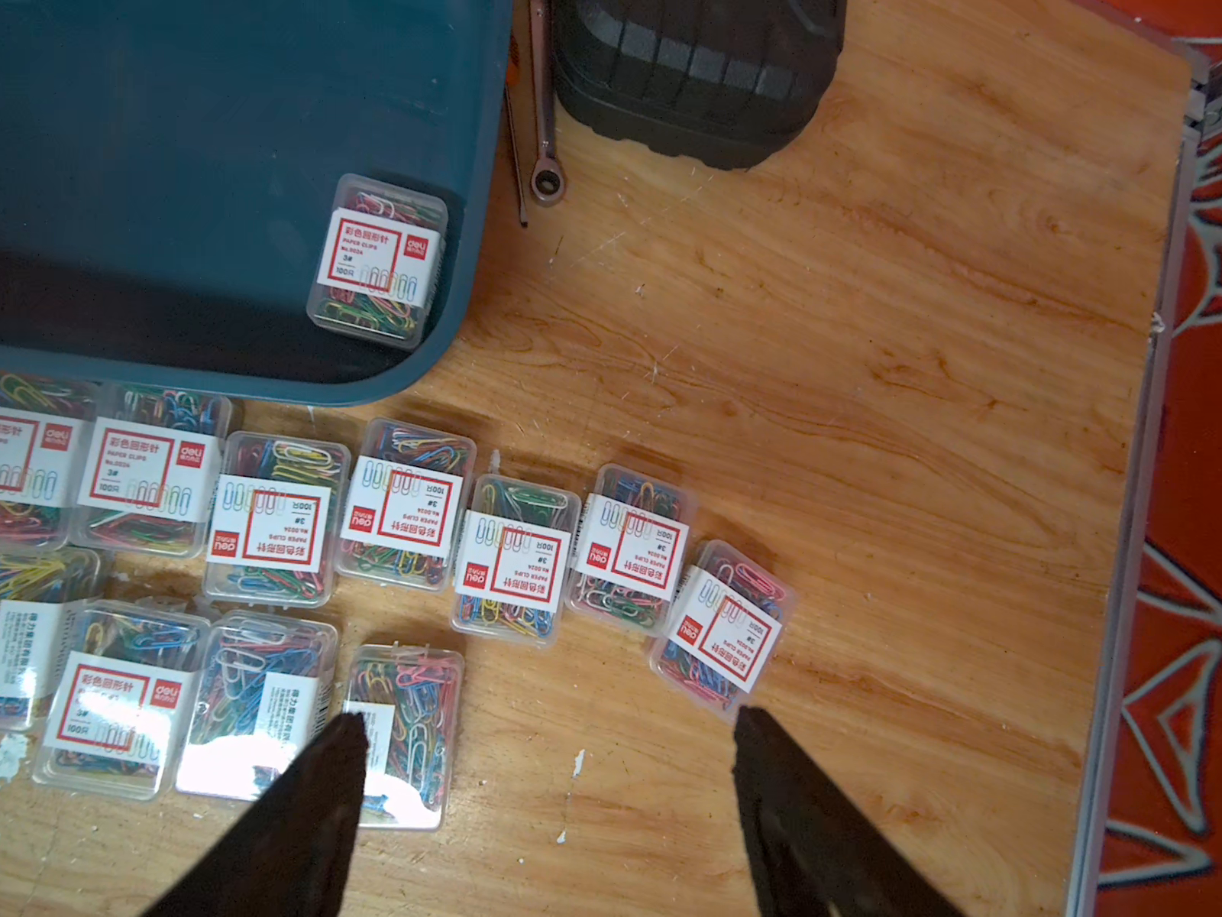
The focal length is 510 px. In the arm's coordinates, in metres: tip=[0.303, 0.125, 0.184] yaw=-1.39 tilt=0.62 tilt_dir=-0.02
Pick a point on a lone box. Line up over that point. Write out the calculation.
Lone box: pixel (379, 261)
Where the gripper would land: (510, 611)
Gap right in the image ≈ -0.065 m
Gap up in the image ≈ 0.150 m
Image right, in the arm's axes = (cos(yaw), sin(yaw)) = (cos(-1.39), sin(-1.39)) = (0.180, -0.984)
Image up, in the arm's axes = (-sin(yaw), cos(yaw)) = (0.984, 0.180)
Move = gap right · image right + gap up · image up = -0.065 · (0.180, -0.984) + 0.150 · (0.984, 0.180) = (0.136, 0.091) m
Target = tip + move = (0.303, 0.125) + (0.136, 0.091) = (0.439, 0.216) m
Length of the move = √(0.136² + 0.091²) = 0.164 m
Lined up already (within 0.02 m)? 0.164 ≥ 0.02, so no
